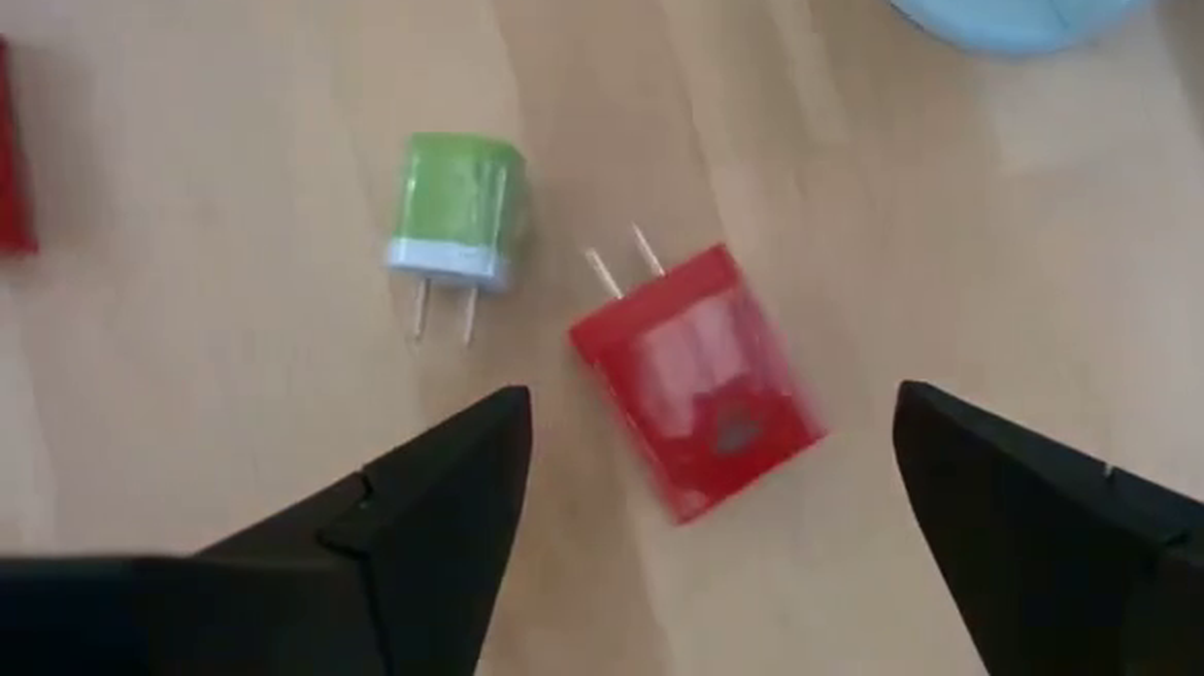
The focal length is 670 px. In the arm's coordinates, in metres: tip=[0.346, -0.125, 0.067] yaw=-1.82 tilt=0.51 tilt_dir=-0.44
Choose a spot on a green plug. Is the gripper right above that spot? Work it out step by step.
Green plug: pixel (456, 213)
Spot straight below the gripper: (673, 407)
Offset right in the picture ≈ -0.053 m
Offset up in the picture ≈ 0.045 m
Picture right, in the arm's axes = (cos(yaw), sin(yaw)) = (cos(-1.82), sin(-1.82)) = (-0.247, -0.969)
Picture up, in the arm's axes = (-sin(yaw), cos(yaw)) = (0.969, -0.247)
Move = offset right × picture right + offset up × picture up = -0.053 × (-0.247, -0.969) + 0.045 × (0.969, -0.247) = (0.057, 0.040) m
Goal = tip + move = (0.346, -0.125) + (0.057, 0.040) = (0.403, -0.085) m
Length of the move = √(0.057² + 0.040²) = 0.070 m
Lined up (within 0.02 m)? 0.070 ≥ 0.02, so no
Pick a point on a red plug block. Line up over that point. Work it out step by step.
Red plug block: pixel (697, 380)
Spot straight below the gripper: (673, 407)
Offset right in the picture ≈ 0.007 m
Offset up in the picture ≈ 0.007 m
Picture right, in the arm's axes = (cos(yaw), sin(yaw)) = (cos(-1.82), sin(-1.82)) = (-0.247, -0.969)
Picture up, in the arm's axes = (-sin(yaw), cos(yaw)) = (0.969, -0.247)
Move = offset right × picture right + offset up × picture up = 0.007 × (-0.247, -0.969) + 0.007 × (0.969, -0.247) = (0.005, -0.009) m
Goal = tip + move = (0.346, -0.125) + (0.005, -0.009) = (0.351, -0.134) m
Length of the move = √(0.005² + (-0.009)²) = 0.010 m
Lined up already (within 0.02 m)? 0.010 < 0.02, so yes
